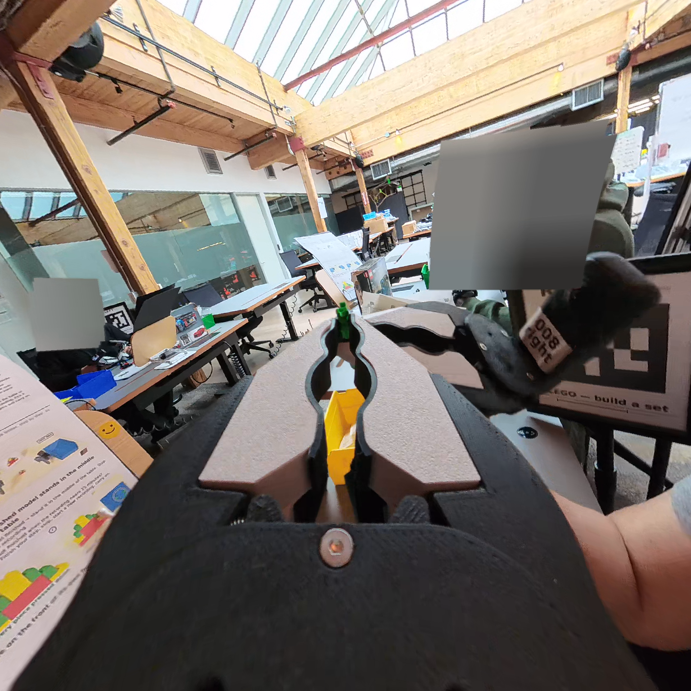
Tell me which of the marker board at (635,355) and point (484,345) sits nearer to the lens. point (484,345)
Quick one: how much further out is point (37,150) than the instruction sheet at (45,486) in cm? 285.2 centimetres
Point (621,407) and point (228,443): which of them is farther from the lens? point (621,407)
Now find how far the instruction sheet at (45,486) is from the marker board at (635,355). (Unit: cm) 82.9 centimetres
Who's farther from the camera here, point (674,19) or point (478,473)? point (674,19)
